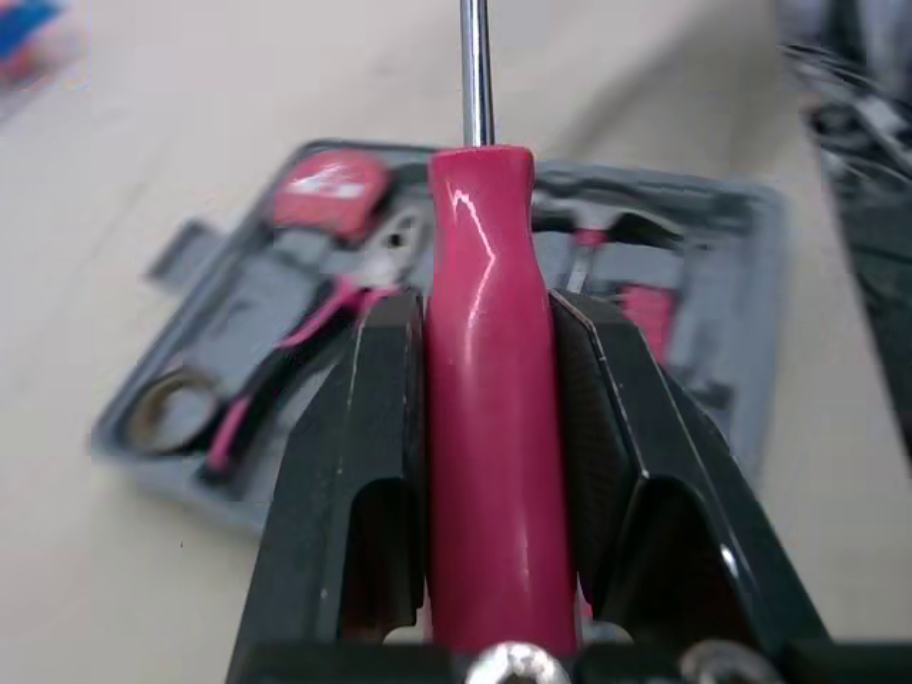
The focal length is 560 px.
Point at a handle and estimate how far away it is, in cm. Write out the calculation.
Position in the image: (489, 413)
Endpoints: (429, 404), (556, 399)
Size in pixels = √((556 − 429)² + (404 − 399)²) = 127 px
True size ≈ 1.8 cm
Distance = focal length × true size / size in pixels = 560 × 1.8 / 127 = 7.9 cm
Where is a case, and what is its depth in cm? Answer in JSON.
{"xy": [743, 285], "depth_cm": 21.3}
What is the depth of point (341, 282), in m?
0.245
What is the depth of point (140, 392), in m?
0.241
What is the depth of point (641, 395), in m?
0.063
